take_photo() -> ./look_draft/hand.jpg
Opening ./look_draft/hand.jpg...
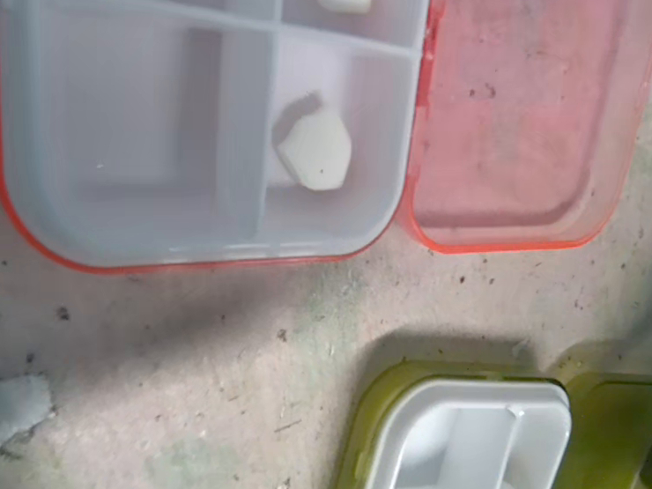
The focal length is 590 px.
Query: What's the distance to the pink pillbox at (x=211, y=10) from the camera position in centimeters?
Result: 8.5 centimetres
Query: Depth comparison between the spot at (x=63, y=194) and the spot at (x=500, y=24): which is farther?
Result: the spot at (x=500, y=24)
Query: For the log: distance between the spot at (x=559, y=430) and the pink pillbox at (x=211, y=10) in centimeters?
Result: 13.2 centimetres
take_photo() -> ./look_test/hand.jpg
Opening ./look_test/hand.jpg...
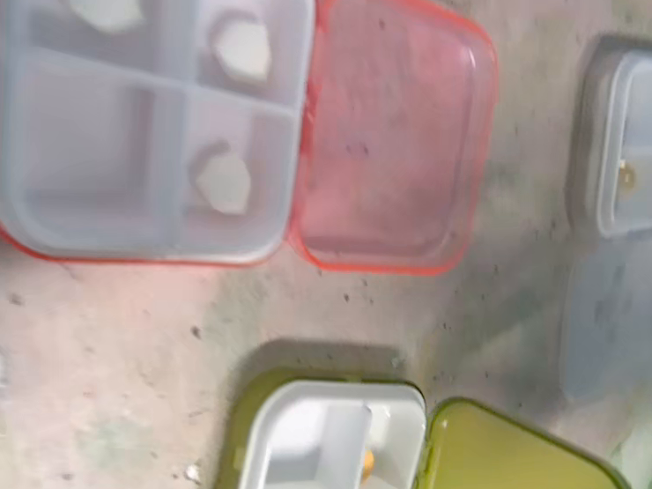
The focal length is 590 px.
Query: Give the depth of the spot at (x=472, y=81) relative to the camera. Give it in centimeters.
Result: 19.7 centimetres
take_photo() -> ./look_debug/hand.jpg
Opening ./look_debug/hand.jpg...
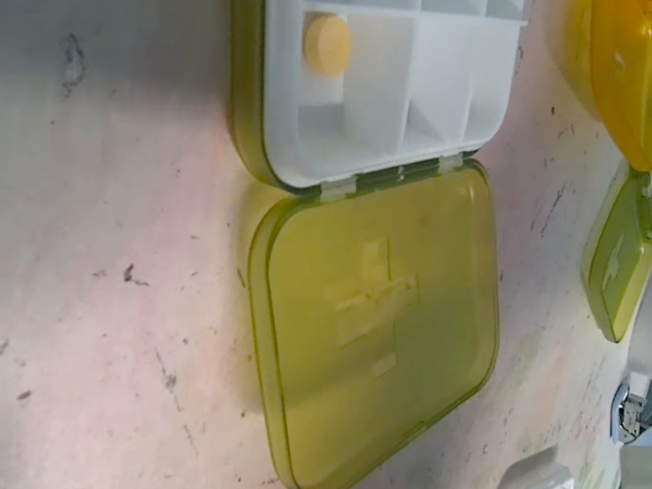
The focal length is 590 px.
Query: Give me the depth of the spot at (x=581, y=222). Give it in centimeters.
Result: 30.6 centimetres
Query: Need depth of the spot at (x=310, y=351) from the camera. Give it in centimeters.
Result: 14.4 centimetres
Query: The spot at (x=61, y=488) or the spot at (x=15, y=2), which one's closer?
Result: the spot at (x=15, y=2)
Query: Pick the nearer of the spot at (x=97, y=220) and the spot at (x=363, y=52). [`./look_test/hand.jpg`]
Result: the spot at (x=97, y=220)
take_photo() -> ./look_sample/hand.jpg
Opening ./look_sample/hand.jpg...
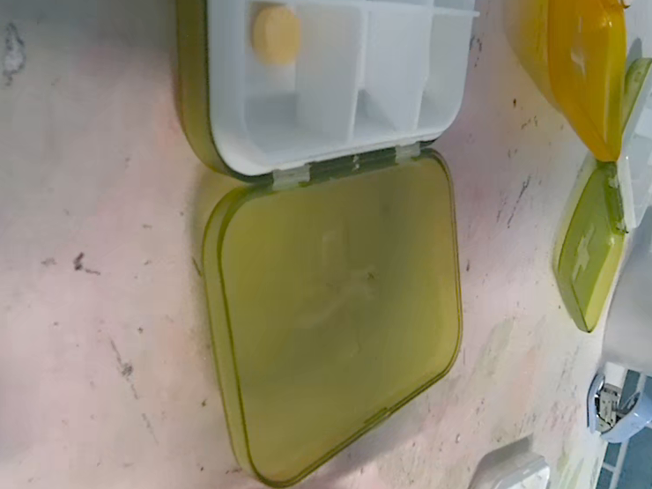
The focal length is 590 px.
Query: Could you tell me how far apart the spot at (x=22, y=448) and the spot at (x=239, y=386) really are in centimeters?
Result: 4.4 centimetres
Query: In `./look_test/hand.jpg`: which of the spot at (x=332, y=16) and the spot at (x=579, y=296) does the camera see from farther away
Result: the spot at (x=579, y=296)
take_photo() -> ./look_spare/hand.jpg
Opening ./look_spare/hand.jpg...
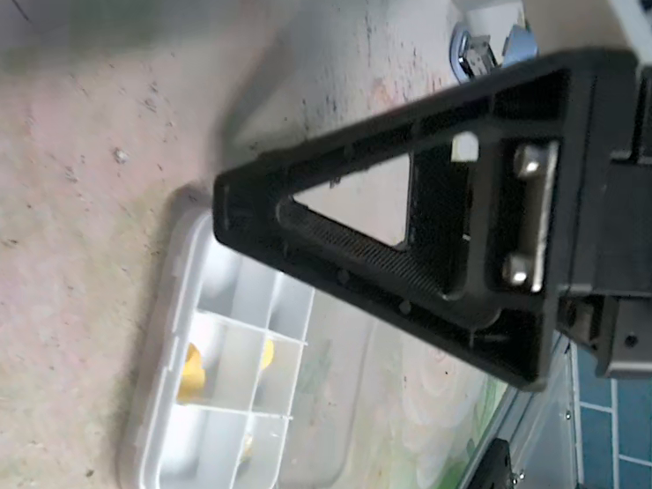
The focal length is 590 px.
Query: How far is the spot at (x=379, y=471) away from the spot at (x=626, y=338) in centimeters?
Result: 22.2 centimetres
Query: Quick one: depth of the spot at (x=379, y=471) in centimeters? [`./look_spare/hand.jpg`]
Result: 32.2 centimetres
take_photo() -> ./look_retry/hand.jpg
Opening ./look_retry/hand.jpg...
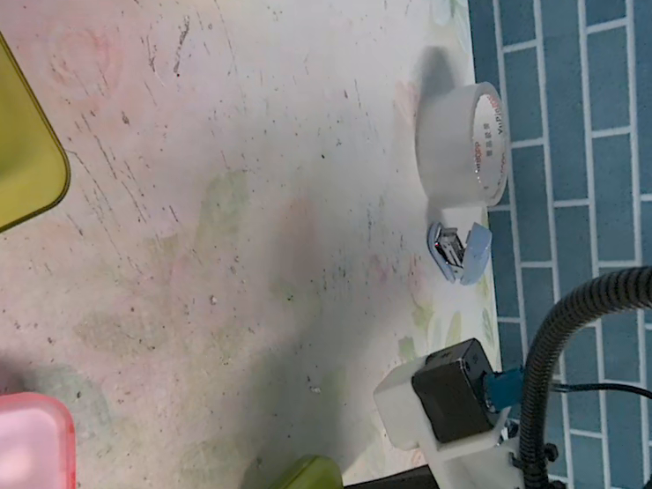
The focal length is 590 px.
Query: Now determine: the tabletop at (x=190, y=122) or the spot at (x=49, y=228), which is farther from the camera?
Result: the tabletop at (x=190, y=122)
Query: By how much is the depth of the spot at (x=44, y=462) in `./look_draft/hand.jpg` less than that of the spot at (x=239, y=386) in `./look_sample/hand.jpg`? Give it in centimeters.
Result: 3.0 centimetres
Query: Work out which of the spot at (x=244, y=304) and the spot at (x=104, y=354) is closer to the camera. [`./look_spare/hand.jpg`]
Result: the spot at (x=104, y=354)
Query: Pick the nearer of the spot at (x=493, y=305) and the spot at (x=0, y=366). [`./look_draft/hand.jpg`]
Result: the spot at (x=0, y=366)
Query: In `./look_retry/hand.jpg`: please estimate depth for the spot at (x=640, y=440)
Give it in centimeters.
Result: 64.2 centimetres
